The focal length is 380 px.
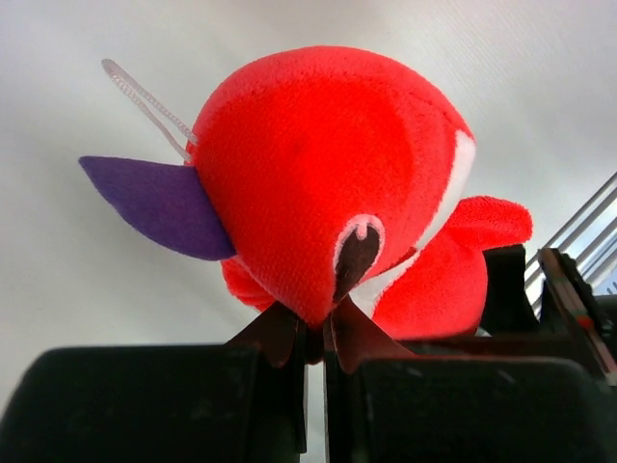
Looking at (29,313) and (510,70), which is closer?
(29,313)

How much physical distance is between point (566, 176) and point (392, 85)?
439mm

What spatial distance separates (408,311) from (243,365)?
13.9 centimetres

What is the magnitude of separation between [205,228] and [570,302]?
0.168m

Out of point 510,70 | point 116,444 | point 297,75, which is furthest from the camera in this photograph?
point 510,70

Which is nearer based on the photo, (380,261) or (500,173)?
(380,261)

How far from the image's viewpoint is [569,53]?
418 millimetres

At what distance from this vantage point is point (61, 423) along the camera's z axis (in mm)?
30

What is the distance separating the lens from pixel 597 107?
17.17 inches

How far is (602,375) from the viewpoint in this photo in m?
0.146

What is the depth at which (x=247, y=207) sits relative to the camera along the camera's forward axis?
0.322ft

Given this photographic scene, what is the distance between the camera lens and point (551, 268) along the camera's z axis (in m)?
0.193

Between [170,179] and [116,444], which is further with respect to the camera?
[170,179]

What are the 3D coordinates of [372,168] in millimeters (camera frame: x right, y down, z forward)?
(15, -17, 98)

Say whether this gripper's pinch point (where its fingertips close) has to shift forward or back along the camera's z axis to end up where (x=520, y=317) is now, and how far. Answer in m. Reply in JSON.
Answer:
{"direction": "forward", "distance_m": 0.080}

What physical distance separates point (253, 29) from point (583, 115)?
385mm

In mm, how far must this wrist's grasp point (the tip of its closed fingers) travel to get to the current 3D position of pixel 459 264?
65

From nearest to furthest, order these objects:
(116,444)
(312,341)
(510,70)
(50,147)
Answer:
(116,444)
(312,341)
(50,147)
(510,70)

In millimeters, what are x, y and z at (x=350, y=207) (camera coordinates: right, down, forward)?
(9, -6, 94)

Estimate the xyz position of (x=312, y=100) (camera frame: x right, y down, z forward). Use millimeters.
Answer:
(0, -35, 99)

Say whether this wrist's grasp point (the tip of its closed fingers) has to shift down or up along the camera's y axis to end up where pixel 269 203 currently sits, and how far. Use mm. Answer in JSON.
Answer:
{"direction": "up", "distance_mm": 27}

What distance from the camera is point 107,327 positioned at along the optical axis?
1.216 feet

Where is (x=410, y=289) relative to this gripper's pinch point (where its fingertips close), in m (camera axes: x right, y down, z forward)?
(0.040, 0.005, 0.011)

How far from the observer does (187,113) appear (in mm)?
354

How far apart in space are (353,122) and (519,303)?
0.185 metres

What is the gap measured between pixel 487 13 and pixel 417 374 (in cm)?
46.9

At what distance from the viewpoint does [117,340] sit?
1.227 ft
